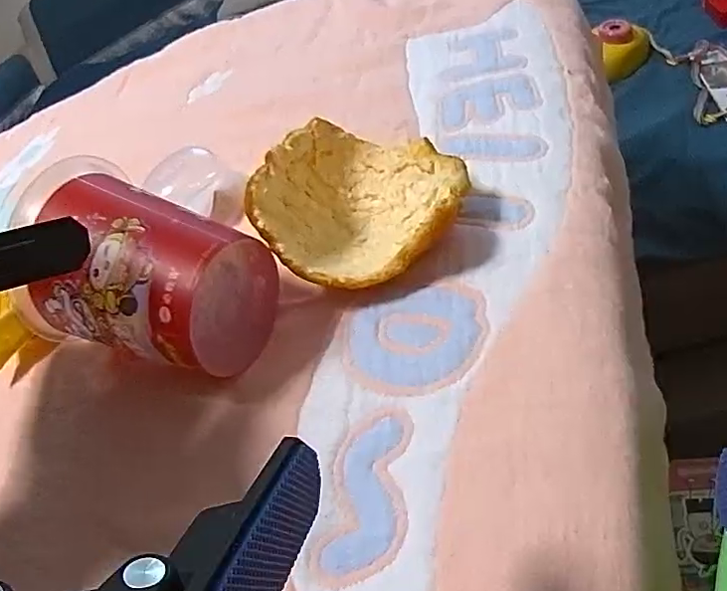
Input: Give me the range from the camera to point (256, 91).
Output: Somewhere near 17.2 inches.
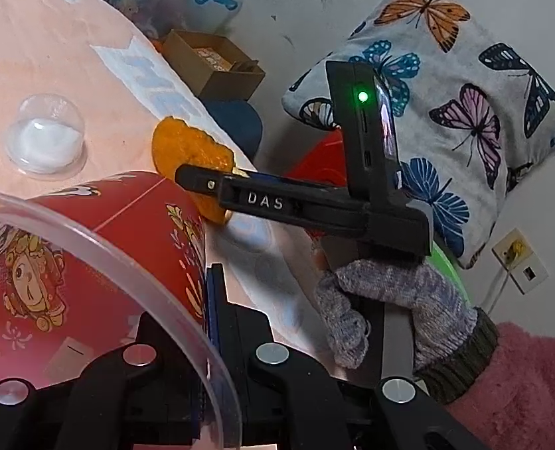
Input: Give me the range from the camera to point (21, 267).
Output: Somewhere near 4.4 inches.
